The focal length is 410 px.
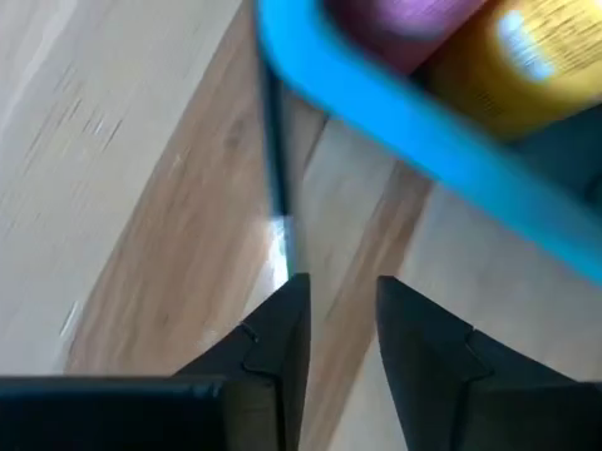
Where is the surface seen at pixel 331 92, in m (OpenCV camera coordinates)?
(0.008, -0.037, 0.111)

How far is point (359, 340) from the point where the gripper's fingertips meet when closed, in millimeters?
30

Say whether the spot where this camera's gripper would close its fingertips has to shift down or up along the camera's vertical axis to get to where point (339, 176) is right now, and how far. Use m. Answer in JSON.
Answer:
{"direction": "up", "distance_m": 0.036}

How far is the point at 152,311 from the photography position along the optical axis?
0.122 meters

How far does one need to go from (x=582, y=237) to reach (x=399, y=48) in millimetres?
71

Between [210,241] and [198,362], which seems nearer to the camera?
[198,362]

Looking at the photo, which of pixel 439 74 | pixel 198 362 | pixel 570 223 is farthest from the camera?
pixel 439 74

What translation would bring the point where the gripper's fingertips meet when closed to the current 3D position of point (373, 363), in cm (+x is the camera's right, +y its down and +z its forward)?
(1.2, 2.6, 2.4)

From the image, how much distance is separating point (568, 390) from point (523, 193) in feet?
0.250

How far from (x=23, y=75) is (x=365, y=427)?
0.151 m

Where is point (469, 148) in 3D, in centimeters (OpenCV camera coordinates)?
(4.1, -1.9, 9.8)

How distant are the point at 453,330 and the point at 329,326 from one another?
6.3 centimetres

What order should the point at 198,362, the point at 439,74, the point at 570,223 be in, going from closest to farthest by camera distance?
1. the point at 198,362
2. the point at 570,223
3. the point at 439,74

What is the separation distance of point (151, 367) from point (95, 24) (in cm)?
10.6

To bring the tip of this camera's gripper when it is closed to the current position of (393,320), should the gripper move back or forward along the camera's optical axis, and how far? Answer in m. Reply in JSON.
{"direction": "back", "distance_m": 0.023}

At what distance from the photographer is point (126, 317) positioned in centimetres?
12.0

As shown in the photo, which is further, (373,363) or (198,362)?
(373,363)

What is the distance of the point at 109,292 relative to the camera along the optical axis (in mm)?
120

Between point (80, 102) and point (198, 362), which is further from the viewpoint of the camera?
point (80, 102)

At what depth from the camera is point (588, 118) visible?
0.151 metres

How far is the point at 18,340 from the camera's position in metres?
0.114

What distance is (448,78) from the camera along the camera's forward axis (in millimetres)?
124

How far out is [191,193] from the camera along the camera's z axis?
0.414 ft

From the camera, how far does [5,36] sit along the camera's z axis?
0.392 ft

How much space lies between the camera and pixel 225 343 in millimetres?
67

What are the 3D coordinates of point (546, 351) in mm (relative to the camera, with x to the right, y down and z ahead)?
(89, 46, 145)
